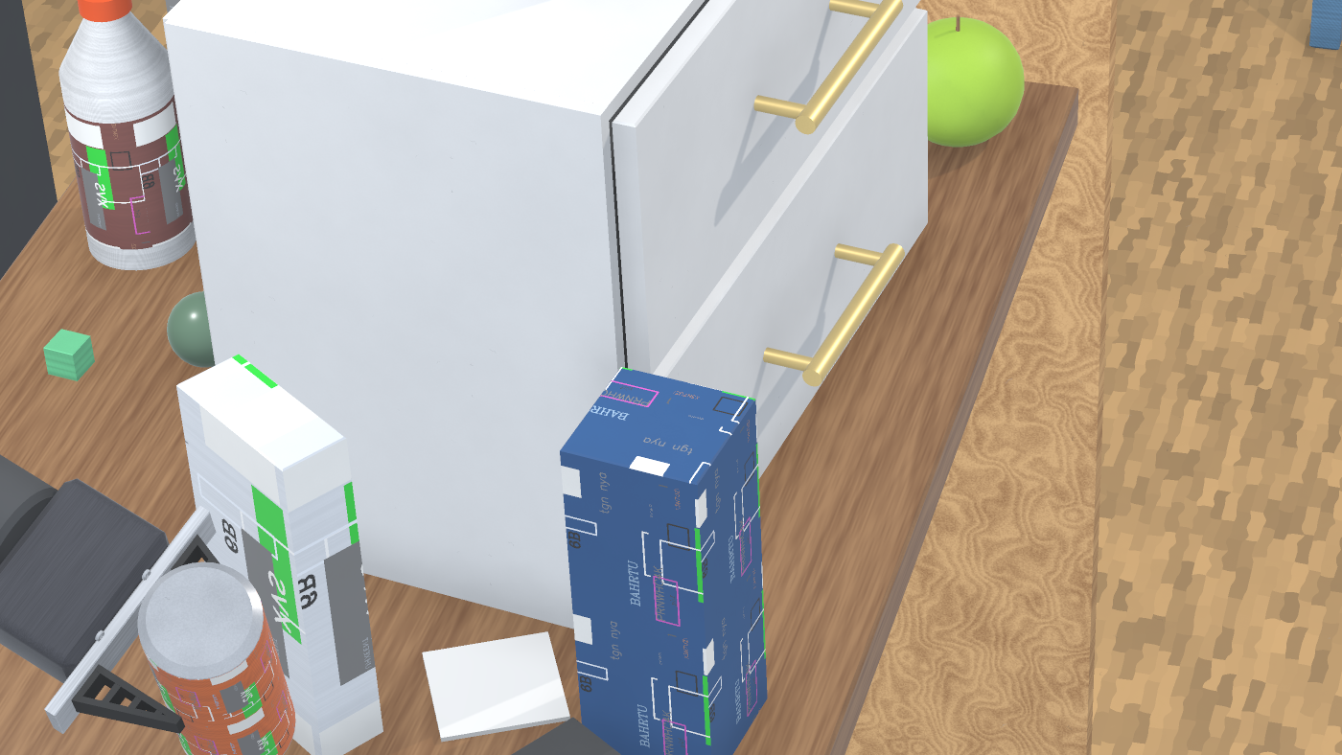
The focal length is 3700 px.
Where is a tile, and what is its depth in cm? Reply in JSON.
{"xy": [496, 686], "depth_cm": 185.9}
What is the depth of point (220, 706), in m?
1.576
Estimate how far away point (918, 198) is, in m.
2.120
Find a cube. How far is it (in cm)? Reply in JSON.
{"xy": [69, 354], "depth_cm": 206.8}
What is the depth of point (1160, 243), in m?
3.635
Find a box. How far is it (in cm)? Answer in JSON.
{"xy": [666, 566], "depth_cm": 172.1}
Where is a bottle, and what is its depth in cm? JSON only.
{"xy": [126, 140], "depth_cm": 210.5}
